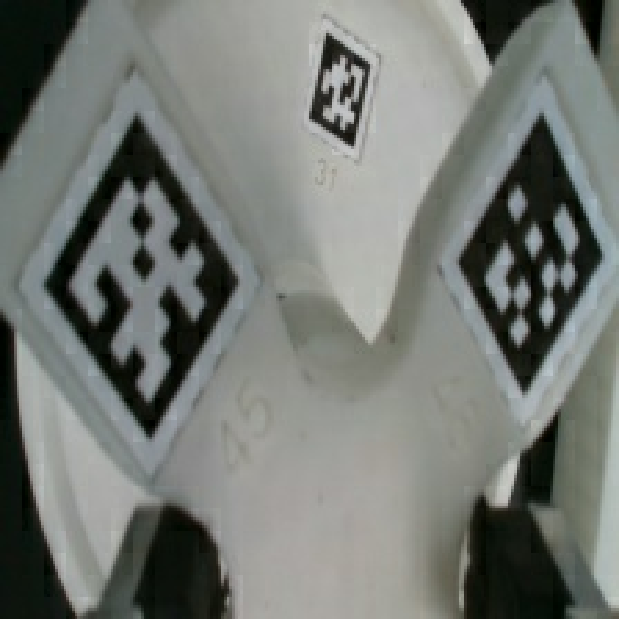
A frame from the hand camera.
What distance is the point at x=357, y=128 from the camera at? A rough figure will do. It's 0.18 m away.
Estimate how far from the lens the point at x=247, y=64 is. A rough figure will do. Approximately 0.17 m.
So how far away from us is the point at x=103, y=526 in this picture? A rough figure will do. I'd estimate 0.18 m.
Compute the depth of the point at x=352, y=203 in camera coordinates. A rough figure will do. The camera is 0.18 m from the point at x=352, y=203.
